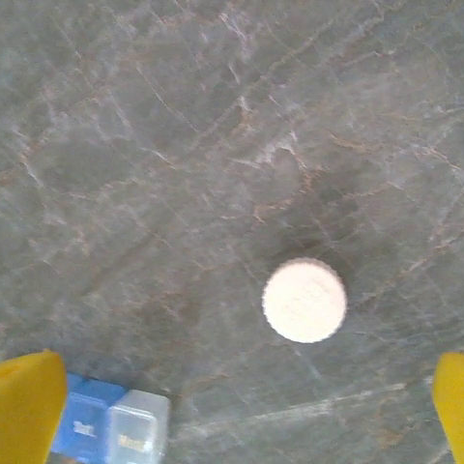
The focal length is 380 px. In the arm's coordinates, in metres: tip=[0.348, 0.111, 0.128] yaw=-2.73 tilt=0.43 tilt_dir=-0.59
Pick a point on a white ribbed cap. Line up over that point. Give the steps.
White ribbed cap: pixel (305, 302)
Going straight down, the gripper lands at: (297, 282)
Offset right in the image ≈ 0.004 m
Offset up in the image ≈ -0.011 m
Image right, in the arm's axes = (cos(yaw), sin(yaw)) = (cos(-2.73), sin(-2.73)) = (-0.916, -0.400)
Image up, in the arm's axes = (-sin(yaw), cos(yaw)) = (0.400, -0.916)
Move = offset right × image right + offset up × image up = 0.004 × (-0.916, -0.400) + (-0.011) × (0.400, -0.916) = (-0.008, 0.008) m
Target = tip + move = (0.348, 0.111) + (-0.008, 0.008) = (0.340, 0.119) m
Distance to move = √((-0.008)² + 0.008²) = 0.011 m
Lined up before the move (within 0.02 m)? 0.011 < 0.02, so yes
